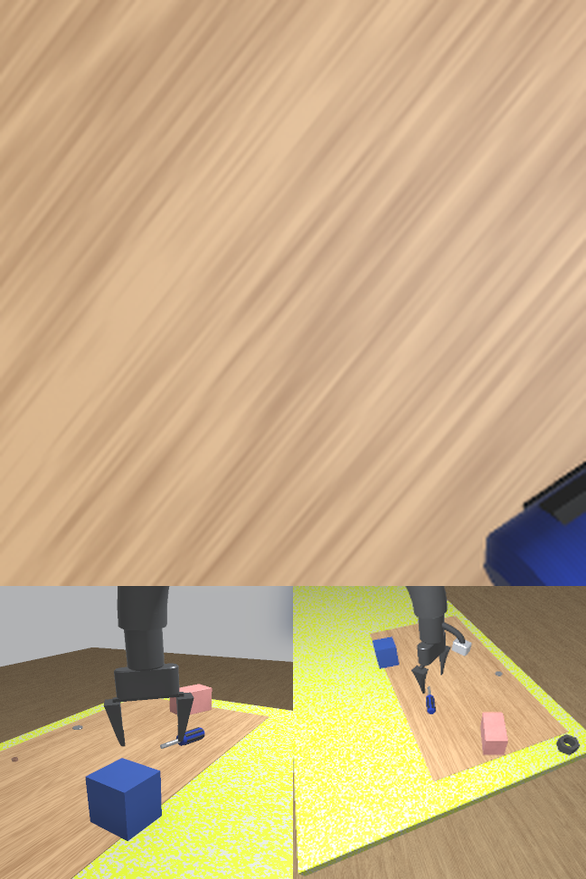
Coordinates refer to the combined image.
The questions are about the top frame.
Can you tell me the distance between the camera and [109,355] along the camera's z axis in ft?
0.411

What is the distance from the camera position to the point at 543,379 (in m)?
0.141

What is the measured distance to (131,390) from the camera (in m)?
0.126

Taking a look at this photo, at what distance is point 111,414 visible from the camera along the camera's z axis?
12.6 centimetres
